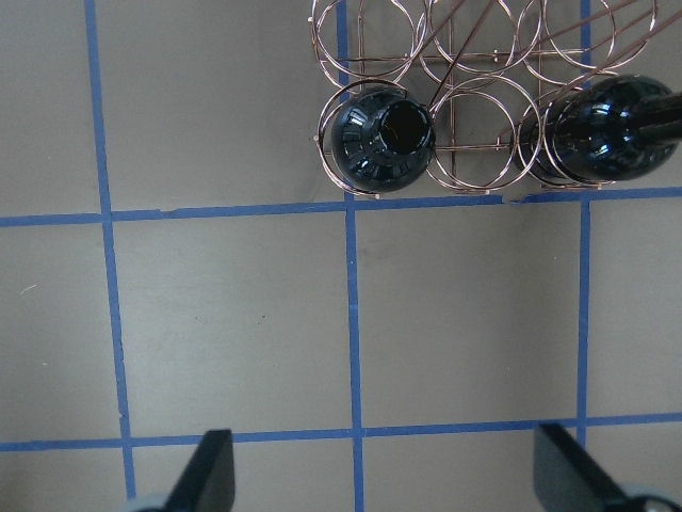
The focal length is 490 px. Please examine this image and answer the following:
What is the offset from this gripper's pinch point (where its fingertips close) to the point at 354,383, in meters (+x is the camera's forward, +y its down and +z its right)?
(0.356, 0.077, -0.004)

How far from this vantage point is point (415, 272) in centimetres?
50.3

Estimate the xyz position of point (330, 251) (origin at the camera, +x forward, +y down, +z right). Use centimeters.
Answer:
(50.0, -0.2, -1.7)

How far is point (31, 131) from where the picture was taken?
0.483 m

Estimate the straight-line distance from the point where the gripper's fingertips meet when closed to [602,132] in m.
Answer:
0.265

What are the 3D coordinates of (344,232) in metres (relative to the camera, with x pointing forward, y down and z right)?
(0.498, -0.021, -0.003)

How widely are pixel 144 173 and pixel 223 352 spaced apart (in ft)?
0.649

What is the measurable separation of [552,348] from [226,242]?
35.4cm

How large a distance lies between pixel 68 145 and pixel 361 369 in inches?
14.58

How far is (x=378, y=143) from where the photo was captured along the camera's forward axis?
0.241 metres

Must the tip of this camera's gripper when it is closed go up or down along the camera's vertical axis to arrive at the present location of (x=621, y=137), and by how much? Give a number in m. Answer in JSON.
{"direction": "up", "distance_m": 0.134}

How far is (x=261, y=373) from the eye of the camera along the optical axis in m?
0.514

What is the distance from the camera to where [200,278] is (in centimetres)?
50.2

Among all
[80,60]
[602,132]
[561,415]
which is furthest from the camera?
[561,415]

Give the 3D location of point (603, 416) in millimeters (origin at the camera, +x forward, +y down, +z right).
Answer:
(522, 174, 272)

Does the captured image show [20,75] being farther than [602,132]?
Yes

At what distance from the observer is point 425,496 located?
0.531 m

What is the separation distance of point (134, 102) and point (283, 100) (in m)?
0.146

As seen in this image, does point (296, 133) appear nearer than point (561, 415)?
Yes

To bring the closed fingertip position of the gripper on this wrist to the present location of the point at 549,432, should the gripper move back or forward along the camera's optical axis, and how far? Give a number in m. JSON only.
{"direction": "back", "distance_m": 0.023}

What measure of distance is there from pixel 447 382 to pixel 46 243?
434 mm

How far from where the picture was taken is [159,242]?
0.497 meters

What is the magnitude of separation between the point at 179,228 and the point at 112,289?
9.4cm

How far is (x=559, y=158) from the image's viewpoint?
1.205 feet

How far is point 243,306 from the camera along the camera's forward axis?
50.6 centimetres

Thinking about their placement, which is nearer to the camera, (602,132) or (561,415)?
(602,132)

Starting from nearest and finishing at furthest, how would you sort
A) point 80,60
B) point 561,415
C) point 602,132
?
point 602,132 → point 80,60 → point 561,415
